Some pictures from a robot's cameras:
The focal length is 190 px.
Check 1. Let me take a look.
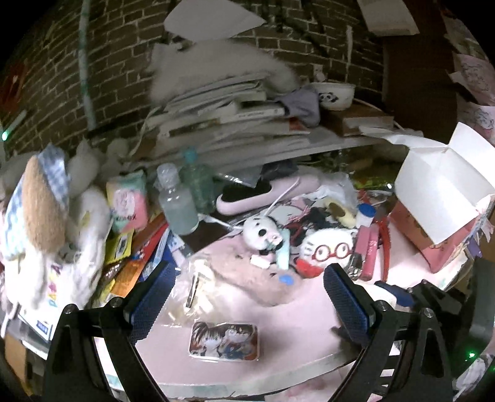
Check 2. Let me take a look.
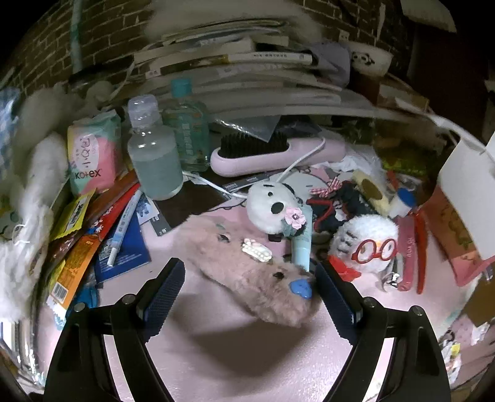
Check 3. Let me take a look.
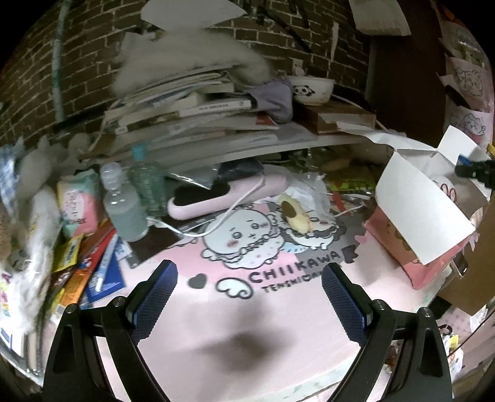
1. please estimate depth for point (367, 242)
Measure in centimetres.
24.5
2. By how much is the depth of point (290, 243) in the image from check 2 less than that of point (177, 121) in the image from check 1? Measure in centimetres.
17.0
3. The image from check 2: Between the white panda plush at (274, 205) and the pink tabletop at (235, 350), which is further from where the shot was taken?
white panda plush
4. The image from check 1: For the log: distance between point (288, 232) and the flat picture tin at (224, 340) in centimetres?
16.8
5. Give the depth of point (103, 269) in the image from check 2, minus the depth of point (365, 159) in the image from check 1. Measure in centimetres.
-27.2
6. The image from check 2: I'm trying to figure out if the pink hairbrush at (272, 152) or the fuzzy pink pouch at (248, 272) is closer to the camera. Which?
fuzzy pink pouch
